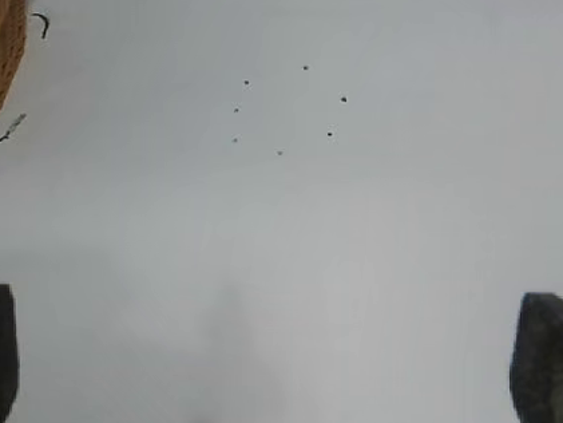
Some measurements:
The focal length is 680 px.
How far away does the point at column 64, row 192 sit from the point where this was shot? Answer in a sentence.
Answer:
The point at column 64, row 192 lies at roughly 15.1 in from the camera.
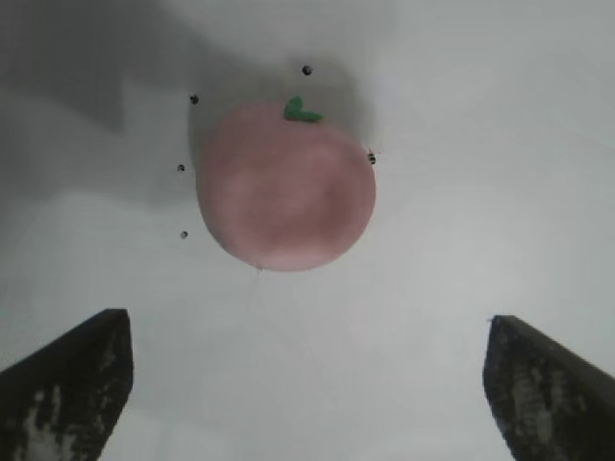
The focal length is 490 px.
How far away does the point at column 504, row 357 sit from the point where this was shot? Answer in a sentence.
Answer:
The point at column 504, row 357 lies at roughly 4.4 in from the camera.
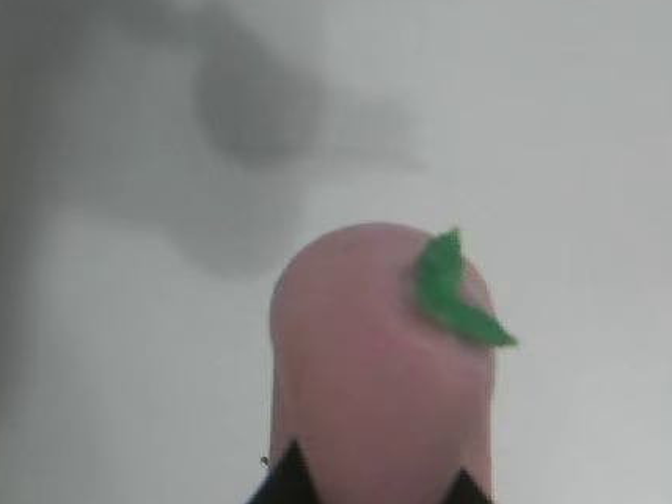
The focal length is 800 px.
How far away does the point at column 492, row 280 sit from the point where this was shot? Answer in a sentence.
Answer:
The point at column 492, row 280 lies at roughly 11.2 in from the camera.
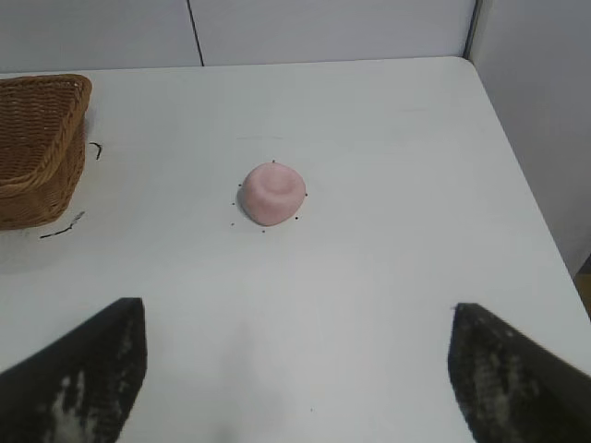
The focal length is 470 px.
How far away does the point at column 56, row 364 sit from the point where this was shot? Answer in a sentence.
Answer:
The point at column 56, row 364 lies at roughly 3.4 in from the camera.
